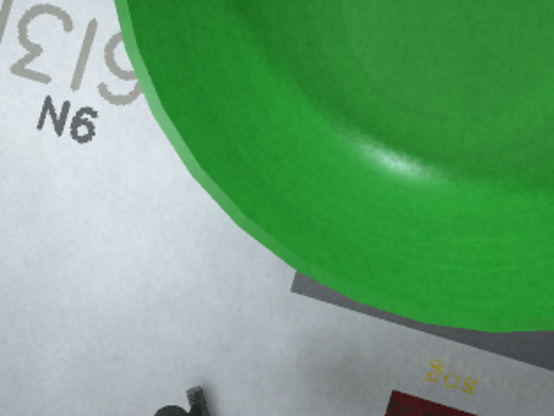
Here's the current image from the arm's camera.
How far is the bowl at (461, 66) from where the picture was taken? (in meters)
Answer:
around 0.220 meters
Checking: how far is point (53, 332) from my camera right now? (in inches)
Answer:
around 9.5 inches
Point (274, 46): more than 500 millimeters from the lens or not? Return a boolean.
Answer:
false
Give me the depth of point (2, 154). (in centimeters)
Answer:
around 23.9 centimeters
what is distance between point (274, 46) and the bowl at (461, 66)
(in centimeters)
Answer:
around 6.4 centimeters
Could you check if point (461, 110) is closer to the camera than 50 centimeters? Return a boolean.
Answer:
true
